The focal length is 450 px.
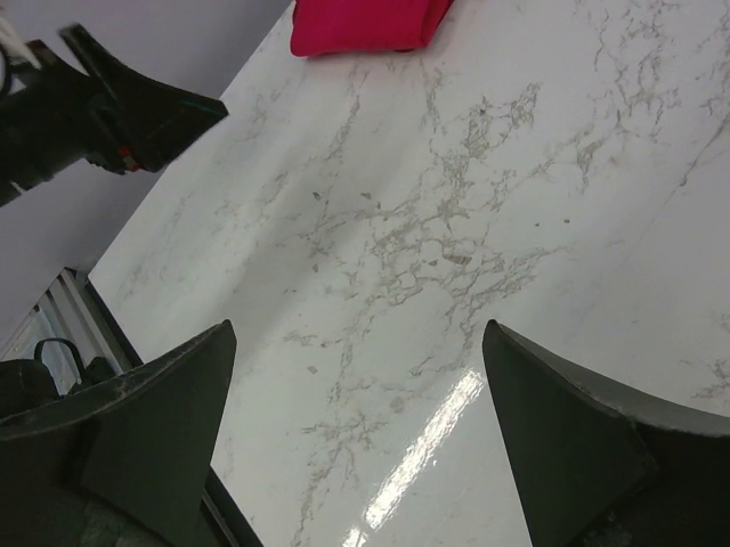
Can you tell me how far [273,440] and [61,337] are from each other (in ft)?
1.346

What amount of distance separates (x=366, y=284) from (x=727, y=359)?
10.76 inches

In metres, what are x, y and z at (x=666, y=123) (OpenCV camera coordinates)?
(0.240, -0.119, 0.348)

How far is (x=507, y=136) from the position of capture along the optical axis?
41.1cm

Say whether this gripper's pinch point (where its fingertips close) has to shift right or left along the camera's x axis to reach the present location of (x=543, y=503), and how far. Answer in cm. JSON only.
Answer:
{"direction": "right", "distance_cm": 4.4}

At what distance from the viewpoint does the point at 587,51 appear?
404 millimetres

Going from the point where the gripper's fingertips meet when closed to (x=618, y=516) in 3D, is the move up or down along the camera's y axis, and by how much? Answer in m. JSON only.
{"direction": "down", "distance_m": 0.019}

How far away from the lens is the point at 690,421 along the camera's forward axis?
7.2cm

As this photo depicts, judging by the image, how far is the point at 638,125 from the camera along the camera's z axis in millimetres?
358

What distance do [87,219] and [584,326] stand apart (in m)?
0.695

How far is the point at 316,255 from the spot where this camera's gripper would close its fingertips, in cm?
32.3

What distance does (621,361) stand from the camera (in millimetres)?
306

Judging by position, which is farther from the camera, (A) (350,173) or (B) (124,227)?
(B) (124,227)

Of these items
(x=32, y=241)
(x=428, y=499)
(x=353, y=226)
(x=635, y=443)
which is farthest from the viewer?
(x=32, y=241)

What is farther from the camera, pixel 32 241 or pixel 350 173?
pixel 32 241

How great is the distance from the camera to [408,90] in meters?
0.489

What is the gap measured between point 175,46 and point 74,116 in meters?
0.400

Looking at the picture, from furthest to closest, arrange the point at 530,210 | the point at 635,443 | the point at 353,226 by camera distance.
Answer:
the point at 353,226, the point at 530,210, the point at 635,443

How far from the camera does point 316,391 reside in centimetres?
40.9

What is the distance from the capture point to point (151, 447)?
92mm

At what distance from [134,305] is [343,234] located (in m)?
0.316

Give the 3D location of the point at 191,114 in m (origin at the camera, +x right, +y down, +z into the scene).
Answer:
(-0.134, -0.125, 0.345)

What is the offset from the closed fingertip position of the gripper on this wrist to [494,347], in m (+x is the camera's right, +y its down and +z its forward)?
(0.044, 0.002, -0.007)

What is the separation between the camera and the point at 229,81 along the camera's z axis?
71.0cm

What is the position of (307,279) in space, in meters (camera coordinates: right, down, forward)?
(-0.057, 0.005, 0.460)

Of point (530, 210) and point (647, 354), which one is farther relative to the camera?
point (530, 210)

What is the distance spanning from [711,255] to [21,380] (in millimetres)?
575
